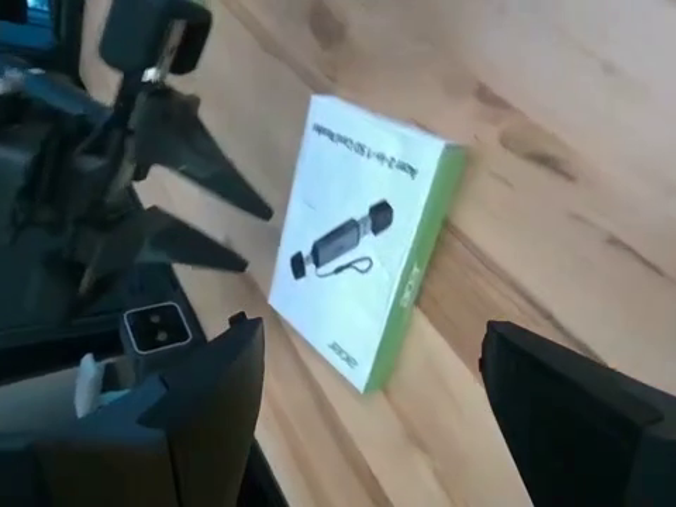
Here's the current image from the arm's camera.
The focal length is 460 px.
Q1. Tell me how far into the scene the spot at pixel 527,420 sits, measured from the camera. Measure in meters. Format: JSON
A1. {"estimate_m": 0.084}

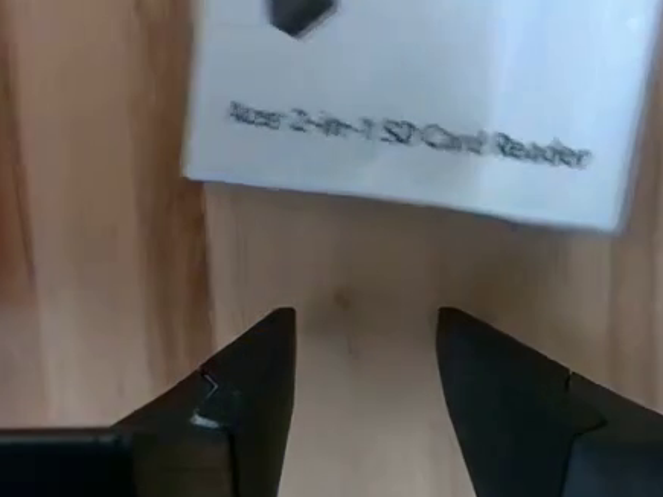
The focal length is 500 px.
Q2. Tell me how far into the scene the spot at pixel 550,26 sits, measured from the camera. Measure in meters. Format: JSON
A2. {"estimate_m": 0.101}

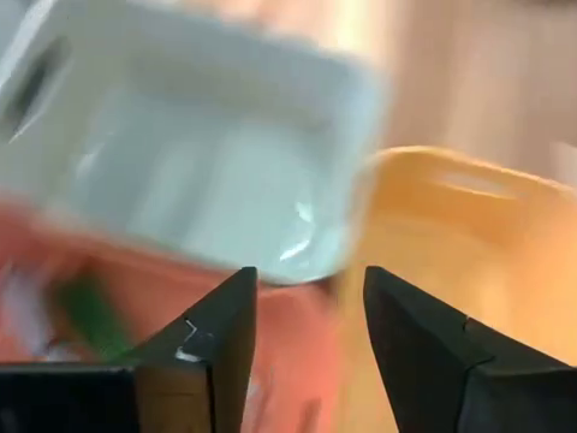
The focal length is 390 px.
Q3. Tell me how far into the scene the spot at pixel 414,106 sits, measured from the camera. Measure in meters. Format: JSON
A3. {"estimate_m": 0.341}

